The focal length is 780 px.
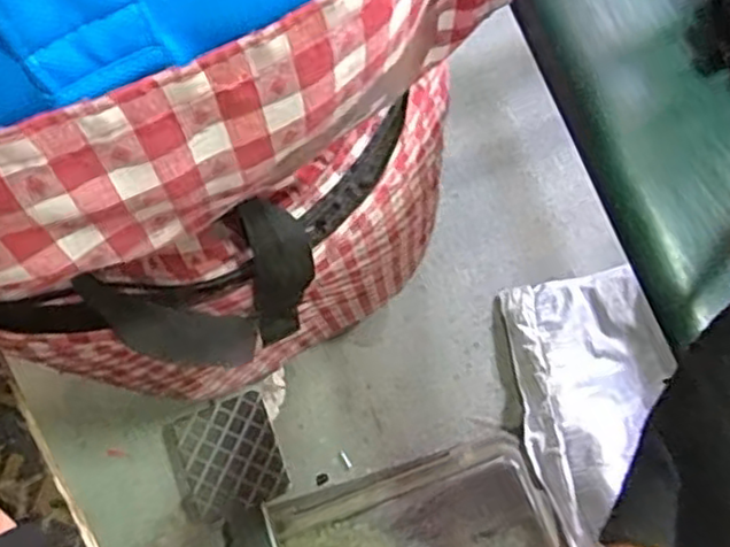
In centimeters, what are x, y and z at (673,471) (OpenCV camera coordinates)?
(8.8, 5.6, 22.1)

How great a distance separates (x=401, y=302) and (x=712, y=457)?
103.6 cm

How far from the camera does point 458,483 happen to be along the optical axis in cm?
114.5

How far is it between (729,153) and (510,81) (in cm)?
84.5

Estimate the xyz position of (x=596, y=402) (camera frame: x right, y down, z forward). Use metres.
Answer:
(0.348, 0.194, 1.167)

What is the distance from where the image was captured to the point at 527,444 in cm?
117.3

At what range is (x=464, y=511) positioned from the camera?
1.12m

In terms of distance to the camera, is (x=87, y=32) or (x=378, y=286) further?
(x=378, y=286)

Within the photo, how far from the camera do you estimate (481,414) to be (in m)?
1.21

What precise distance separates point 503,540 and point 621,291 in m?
0.41

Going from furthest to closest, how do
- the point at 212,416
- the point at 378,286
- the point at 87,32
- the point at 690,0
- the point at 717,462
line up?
the point at 212,416 > the point at 378,286 > the point at 690,0 > the point at 717,462 > the point at 87,32

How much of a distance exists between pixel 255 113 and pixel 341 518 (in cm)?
102.2

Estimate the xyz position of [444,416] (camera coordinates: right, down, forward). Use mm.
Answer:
(125, 224, 1215)

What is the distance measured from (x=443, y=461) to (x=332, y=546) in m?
0.21

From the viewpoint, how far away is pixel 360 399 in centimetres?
123.1

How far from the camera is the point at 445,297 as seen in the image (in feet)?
4.10

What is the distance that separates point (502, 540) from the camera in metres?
1.10

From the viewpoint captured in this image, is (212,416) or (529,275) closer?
(212,416)

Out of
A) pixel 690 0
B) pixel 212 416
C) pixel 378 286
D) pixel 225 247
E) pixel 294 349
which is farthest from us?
pixel 212 416

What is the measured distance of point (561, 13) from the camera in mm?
495

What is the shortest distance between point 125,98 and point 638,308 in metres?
1.13

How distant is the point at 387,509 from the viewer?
1.13 m

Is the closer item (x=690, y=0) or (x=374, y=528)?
(x=690, y=0)
